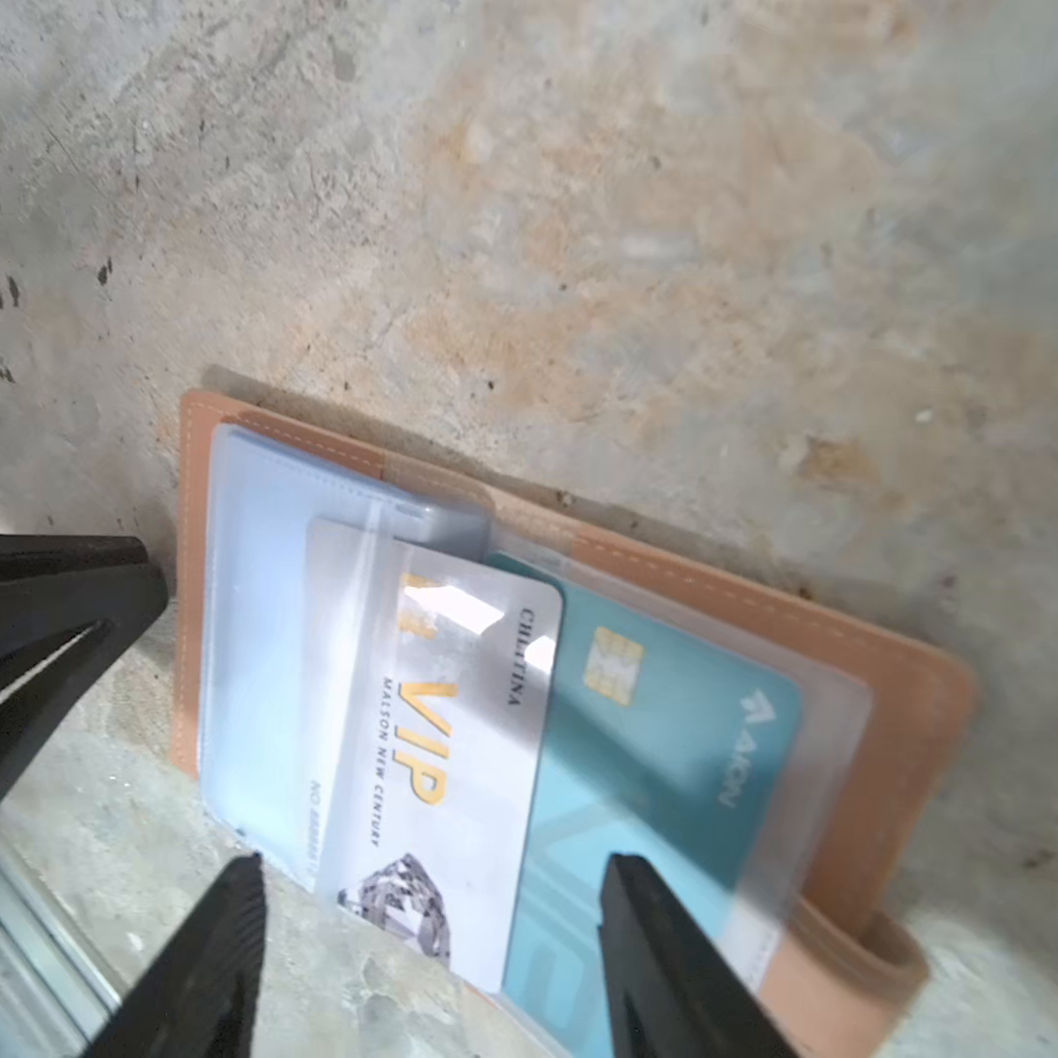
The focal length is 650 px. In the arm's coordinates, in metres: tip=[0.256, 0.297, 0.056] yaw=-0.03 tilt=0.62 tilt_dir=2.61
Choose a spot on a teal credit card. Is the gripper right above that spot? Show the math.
Teal credit card: pixel (659, 733)
Going straight down, the gripper lands at: (534, 771)
Gap right in the picture: about 0.022 m
Gap up in the picture: about 0.013 m
Picture right, in the arm's axes = (cos(yaw), sin(yaw)) = (cos(-0.03), sin(-0.03)) = (1.000, -0.030)
Picture up, in the arm's axes = (-sin(yaw), cos(yaw)) = (0.030, 1.000)
Move = gap right * picture right + gap up * picture up = 0.022 * (1.000, -0.030) + 0.013 * (0.030, 1.000) = (0.022, 0.012) m
Goal = tip + move = (0.256, 0.297) + (0.022, 0.012) = (0.278, 0.309) m
Distance to move = sqrt(0.022^2 + 0.012^2) = 0.025 m
Lined up (within 0.02 m)? 0.025 >= 0.02, so no
